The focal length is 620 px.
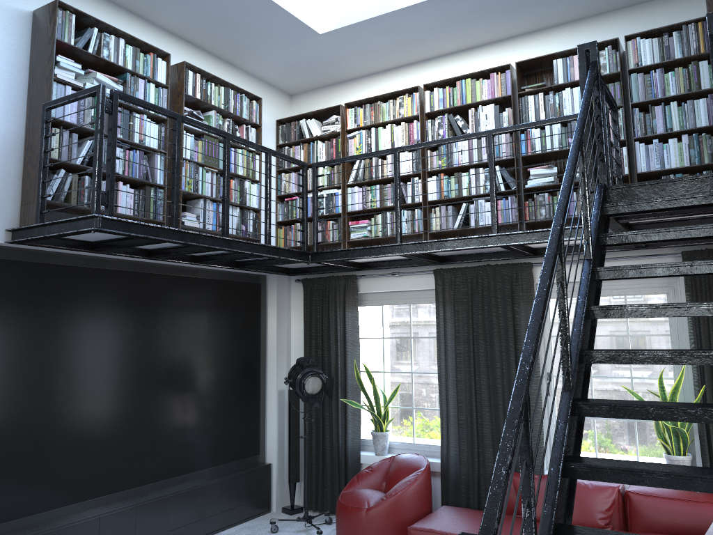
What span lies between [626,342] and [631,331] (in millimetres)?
101

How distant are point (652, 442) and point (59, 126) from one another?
16.8 feet

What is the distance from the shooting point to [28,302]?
440 cm

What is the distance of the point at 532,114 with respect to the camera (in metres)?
5.37

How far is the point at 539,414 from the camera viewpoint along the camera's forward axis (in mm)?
5235

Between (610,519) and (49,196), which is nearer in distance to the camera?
(49,196)

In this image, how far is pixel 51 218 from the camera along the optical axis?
4.46m

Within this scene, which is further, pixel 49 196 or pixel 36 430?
pixel 36 430

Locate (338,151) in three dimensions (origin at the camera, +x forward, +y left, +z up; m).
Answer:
(6.40, 0.19, 0.95)

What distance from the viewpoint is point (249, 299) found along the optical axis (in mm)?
6413

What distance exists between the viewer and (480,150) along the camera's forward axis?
5573mm

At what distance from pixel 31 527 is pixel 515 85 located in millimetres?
5180

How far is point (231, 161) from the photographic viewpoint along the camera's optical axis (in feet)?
18.9

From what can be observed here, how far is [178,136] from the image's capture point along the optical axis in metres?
4.36

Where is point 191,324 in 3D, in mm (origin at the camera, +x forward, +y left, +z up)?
(5692, 1526, -752)

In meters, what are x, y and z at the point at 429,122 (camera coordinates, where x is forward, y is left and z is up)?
(5.88, -0.70, 1.14)

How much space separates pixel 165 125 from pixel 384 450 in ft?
11.9

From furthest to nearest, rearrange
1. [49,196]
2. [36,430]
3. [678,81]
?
1. [678,81]
2. [36,430]
3. [49,196]

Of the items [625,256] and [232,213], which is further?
[232,213]

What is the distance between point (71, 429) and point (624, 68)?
5.28 m

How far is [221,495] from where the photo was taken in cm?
573

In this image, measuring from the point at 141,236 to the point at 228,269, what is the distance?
206cm

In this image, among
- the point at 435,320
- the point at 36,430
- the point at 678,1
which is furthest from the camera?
the point at 435,320
